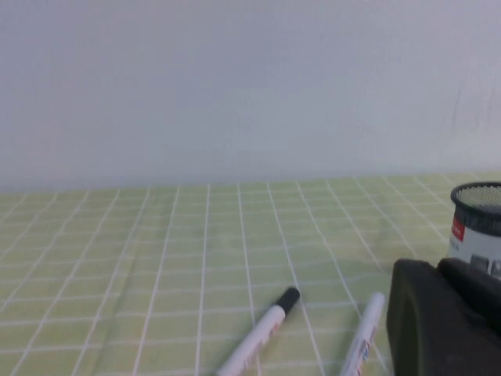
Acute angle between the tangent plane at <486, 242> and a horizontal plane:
86 deg
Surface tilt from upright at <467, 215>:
8 deg
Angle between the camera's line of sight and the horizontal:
20 deg
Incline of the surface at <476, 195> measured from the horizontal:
63 deg
